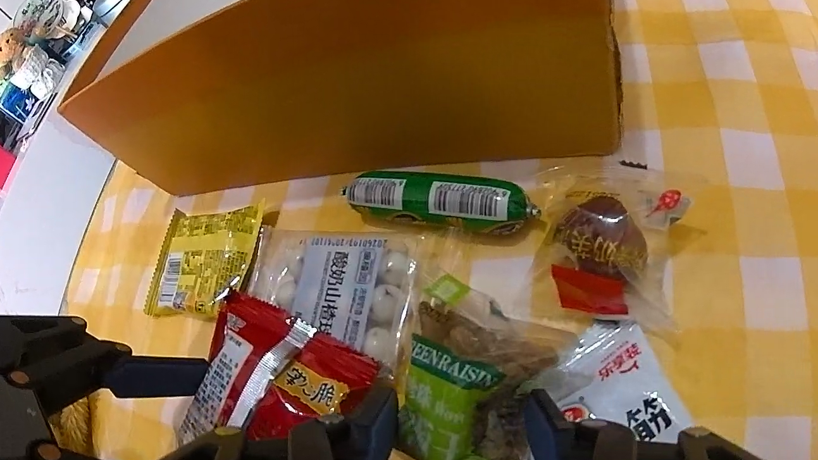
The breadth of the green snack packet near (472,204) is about 21 mm.
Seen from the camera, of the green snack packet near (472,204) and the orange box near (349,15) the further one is the green snack packet.
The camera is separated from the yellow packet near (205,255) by 233 mm.
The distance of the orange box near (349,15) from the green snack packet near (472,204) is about 86 mm.
